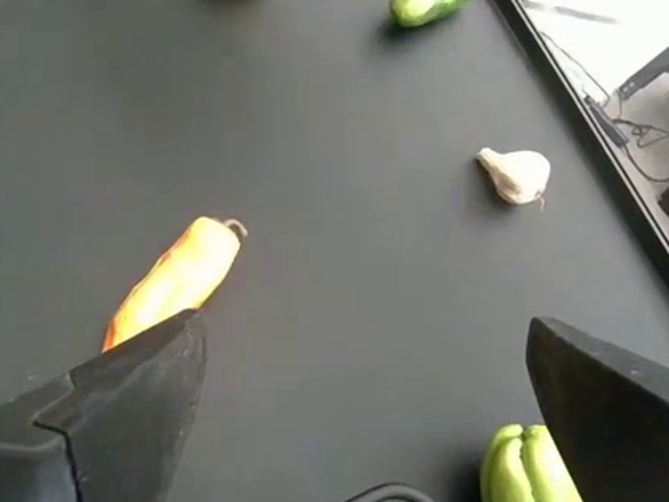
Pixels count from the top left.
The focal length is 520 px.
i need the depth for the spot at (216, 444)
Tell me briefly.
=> About 275 millimetres.
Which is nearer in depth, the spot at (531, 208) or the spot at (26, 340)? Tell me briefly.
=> That would be the spot at (26, 340).
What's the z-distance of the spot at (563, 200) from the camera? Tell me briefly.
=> It's roughly 516 millimetres from the lens.
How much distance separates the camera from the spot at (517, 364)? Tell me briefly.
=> 391 millimetres from the camera.
